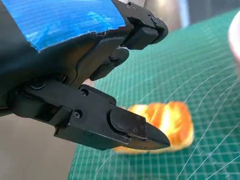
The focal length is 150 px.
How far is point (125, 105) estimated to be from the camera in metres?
0.267

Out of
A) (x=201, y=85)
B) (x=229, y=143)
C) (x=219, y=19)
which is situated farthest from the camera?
(x=219, y=19)

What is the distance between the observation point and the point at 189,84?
0.239 meters

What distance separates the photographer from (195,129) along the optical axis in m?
0.189

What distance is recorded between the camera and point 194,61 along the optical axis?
266 mm

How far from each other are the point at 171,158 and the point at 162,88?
117mm

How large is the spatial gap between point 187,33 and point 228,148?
25.9 centimetres

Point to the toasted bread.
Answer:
(168, 120)

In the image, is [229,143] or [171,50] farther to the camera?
[171,50]

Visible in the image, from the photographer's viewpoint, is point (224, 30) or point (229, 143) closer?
point (229, 143)

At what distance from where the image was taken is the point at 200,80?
0.234 m

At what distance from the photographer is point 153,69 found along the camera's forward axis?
0.979 ft

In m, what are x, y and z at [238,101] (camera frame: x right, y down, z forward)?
(0.153, 0.014, 0.188)

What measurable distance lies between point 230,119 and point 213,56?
125 mm

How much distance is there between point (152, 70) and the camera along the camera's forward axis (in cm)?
29.9

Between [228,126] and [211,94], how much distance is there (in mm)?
53

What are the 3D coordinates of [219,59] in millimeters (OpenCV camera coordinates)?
(169, -54, 246)

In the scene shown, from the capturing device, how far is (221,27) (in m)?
0.294
